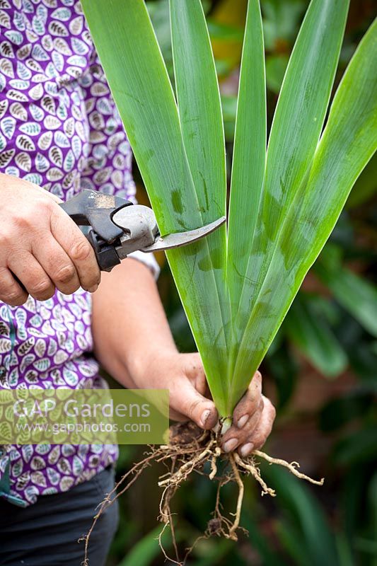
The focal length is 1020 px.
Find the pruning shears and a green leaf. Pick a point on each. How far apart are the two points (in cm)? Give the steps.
Pruning shears: at (125, 227), depth ~ 81.8 cm
Green leaf: at (317, 198), depth ~ 84.9 cm
Gap across the image ~ 16.0 cm
Depth gap = 84.9 - 81.8 = 3.1 cm
Total distance = sqrt(gap across the image**2 + depth gap**2) = sqrt(16.0**2 + 3.1**2) = 16.3 cm
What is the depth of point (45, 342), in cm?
93.9
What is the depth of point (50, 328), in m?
0.952
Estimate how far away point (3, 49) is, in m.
0.912
